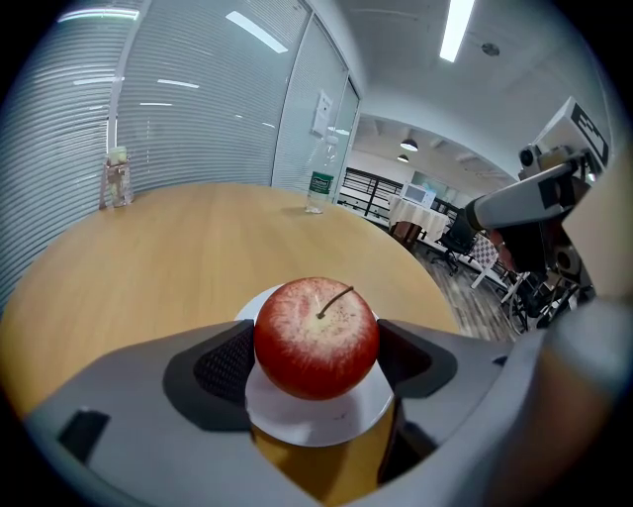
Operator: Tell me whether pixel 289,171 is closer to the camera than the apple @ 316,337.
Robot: nope
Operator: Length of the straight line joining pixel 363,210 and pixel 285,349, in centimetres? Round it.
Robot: about 360 cm
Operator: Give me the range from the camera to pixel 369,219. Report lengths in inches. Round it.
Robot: about 121 in
